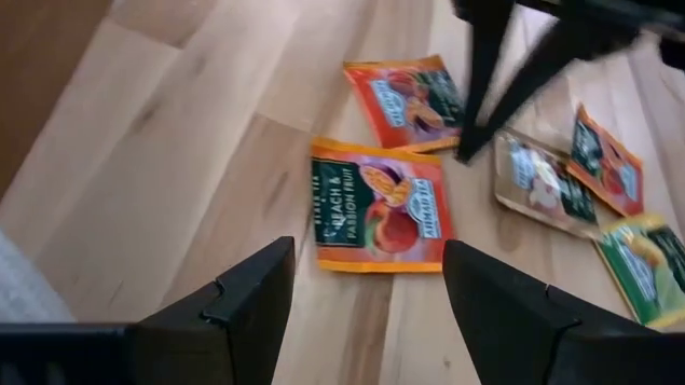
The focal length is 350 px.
[request] distance from camera to the point at (438, 274)?
A) 352 mm B) 167 mm C) 79 mm D) 38 mm
[reply] B
[request] Any idea how far the point at (167, 252) is from the point at (616, 255)?
A) 247 mm B) 513 mm
[reply] A
[request] closer to camera: the point at (524, 42) or the point at (167, 252)?
A) the point at (524, 42) B) the point at (167, 252)
[reply] B
[request] Distance from the point at (545, 274) to the point at (438, 274)?
A) 112 mm B) 70 mm
[reply] B
[request] Of the point at (616, 255) and the point at (671, 102), which one is farther from the camera?
A) the point at (671, 102) B) the point at (616, 255)
[reply] A
[request] I'd like to know the distance between the point at (524, 42) and the point at (671, 102).
A) 182 mm B) 122 mm C) 54 mm D) 81 mm
[reply] A
[request] How far does the camera sit from the point at (545, 274)?
A) 190 mm B) 270 mm
[reply] A
